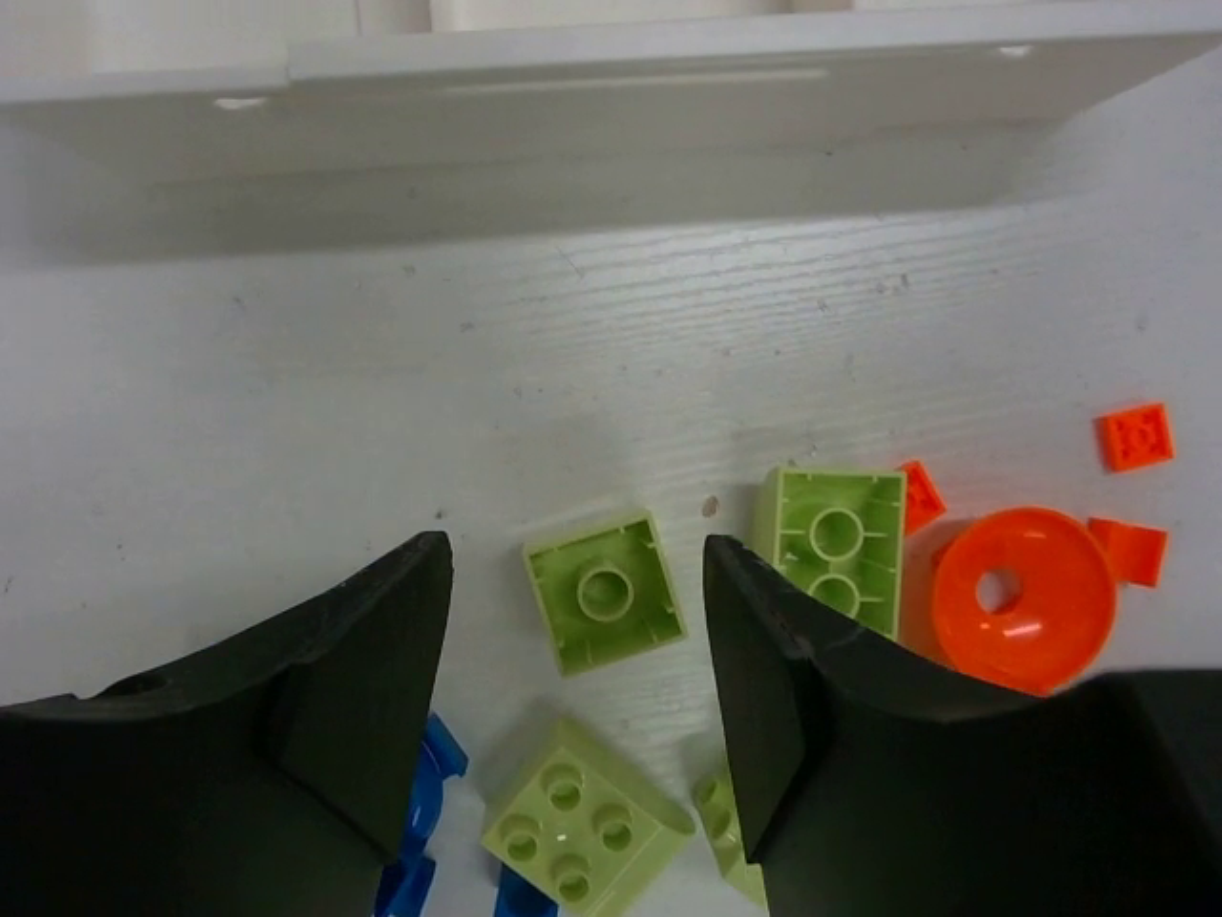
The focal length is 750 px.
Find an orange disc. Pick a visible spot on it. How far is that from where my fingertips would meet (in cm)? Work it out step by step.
Where the fingertips would meet: pixel (586, 550), depth ≈ 14.9 cm
Orange disc: pixel (1045, 629), depth ≈ 19.2 cm
Ahead = object depth - fingertip depth = 19.2 - 14.9 = 4.3 cm
Right of the fingertips ≈ 11.7 cm
Down from the fingertips ≈ 2.5 cm
Total distance = √(ahead² + right² + down²) = √(4.3² + 11.7² + 2.5²) = 12.7 cm
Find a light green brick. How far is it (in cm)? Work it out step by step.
Pixel: (583, 826)
Edge pixels: (520, 775), (650, 881)
Size in the image = √((650 - 520)² + (881 - 775)²) = 168 px
True size ≈ 4.2 cm
Depth = focal length · true size / size in the image = 750 · 4.2 / 168 = 18.8 cm
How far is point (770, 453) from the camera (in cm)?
19.8
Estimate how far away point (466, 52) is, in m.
0.127
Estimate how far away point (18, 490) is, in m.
0.186
